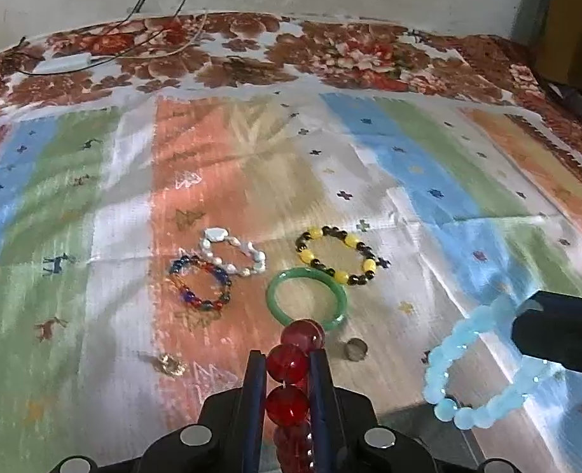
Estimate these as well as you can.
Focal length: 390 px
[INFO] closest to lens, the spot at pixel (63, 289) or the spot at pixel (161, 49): the spot at pixel (63, 289)
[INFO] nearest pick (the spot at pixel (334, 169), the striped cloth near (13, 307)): the striped cloth near (13, 307)
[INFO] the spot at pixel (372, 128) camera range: 65.5 centimeters
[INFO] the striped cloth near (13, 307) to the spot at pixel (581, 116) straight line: 137.7 centimeters
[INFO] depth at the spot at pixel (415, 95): 82.8 centimeters
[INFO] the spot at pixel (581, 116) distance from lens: 91.2 centimeters
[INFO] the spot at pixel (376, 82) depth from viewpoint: 81.3 centimeters
